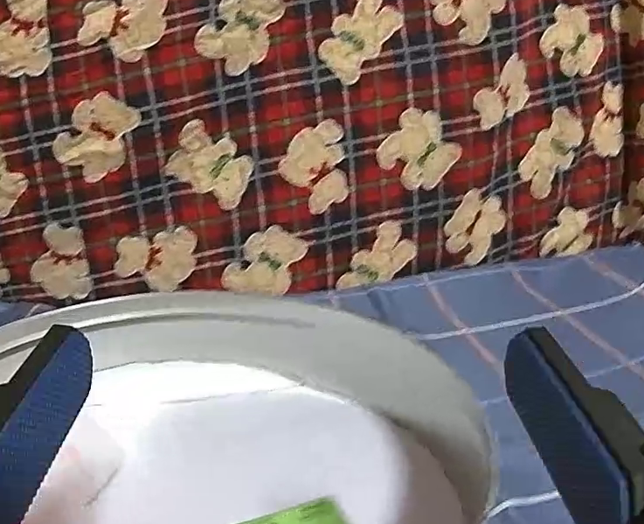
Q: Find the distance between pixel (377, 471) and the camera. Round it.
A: 0.26 metres from the camera.
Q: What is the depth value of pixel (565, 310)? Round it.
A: About 0.42 metres from the camera.
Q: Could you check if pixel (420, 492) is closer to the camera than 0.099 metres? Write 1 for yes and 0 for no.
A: 0
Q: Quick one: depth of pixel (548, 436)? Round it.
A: Pixel (548, 436) sits about 0.09 metres away.
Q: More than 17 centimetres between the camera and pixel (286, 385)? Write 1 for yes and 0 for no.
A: 1
